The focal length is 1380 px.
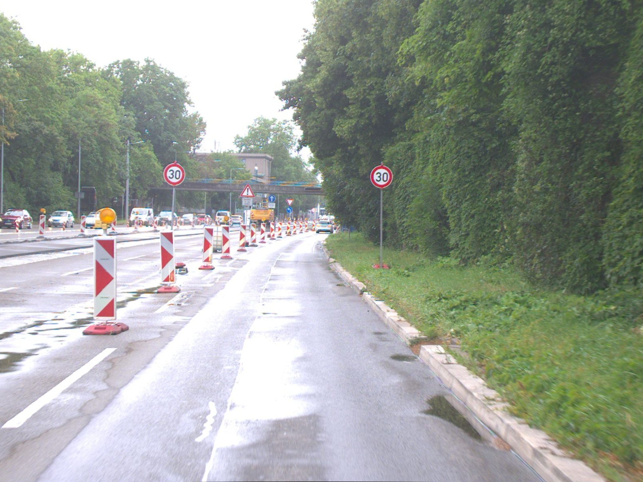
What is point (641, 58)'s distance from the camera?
65.4 feet

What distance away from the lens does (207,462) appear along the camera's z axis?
852 centimetres

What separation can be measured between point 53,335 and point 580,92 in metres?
8.53

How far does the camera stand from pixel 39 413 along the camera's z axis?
10.5 metres

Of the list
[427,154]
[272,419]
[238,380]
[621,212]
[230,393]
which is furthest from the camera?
[427,154]

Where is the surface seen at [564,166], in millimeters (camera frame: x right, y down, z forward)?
(3656, -1112, 20726)

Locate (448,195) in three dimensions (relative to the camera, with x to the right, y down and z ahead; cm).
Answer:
(378, -133, 4099)

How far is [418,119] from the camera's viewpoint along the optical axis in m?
53.8

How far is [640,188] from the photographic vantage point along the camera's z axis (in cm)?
1914

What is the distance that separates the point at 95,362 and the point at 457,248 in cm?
2699

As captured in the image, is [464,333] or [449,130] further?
[449,130]

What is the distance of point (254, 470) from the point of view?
27.2ft

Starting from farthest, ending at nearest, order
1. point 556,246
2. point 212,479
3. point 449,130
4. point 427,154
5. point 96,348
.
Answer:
1. point 427,154
2. point 449,130
3. point 556,246
4. point 96,348
5. point 212,479

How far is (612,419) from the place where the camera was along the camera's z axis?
345 inches

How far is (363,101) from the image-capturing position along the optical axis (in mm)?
55523

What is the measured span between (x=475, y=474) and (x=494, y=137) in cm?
2784

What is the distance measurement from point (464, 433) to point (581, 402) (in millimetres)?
969

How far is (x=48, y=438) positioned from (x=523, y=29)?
43.6ft

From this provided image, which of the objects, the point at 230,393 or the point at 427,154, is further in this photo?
the point at 427,154

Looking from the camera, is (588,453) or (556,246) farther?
(556,246)

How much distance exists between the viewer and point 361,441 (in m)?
9.56

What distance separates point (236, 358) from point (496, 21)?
8717 mm

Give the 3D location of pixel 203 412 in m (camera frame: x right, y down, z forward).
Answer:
(-0.91, 1.32, 10.61)
